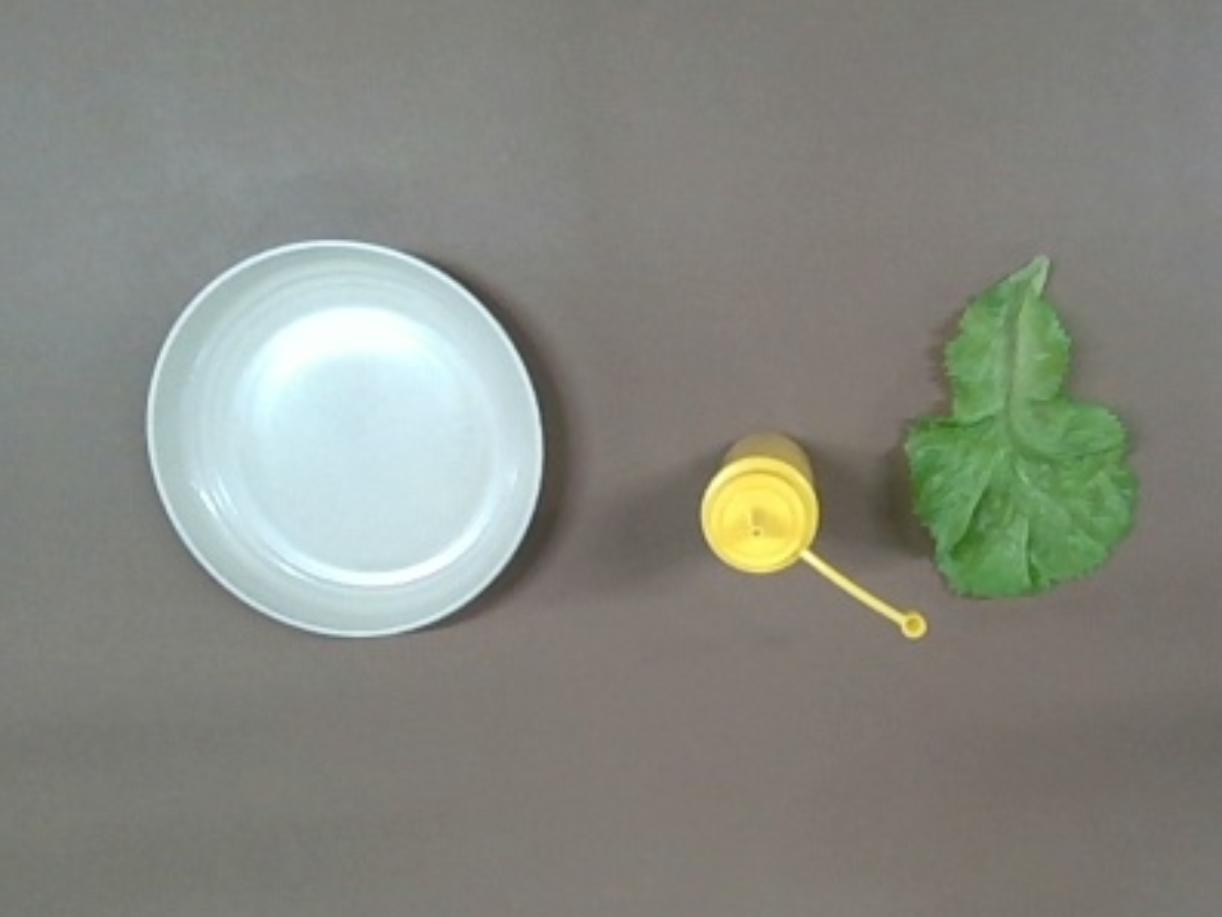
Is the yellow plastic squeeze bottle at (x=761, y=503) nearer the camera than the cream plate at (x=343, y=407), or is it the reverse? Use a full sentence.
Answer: Of the two, the yellow plastic squeeze bottle at (x=761, y=503) and the cream plate at (x=343, y=407), the one nearest the camera is the yellow plastic squeeze bottle.
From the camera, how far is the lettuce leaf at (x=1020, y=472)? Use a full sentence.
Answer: The lettuce leaf at (x=1020, y=472) has a depth from the camera of 60.8 cm.
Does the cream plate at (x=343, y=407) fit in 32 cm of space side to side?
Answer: yep
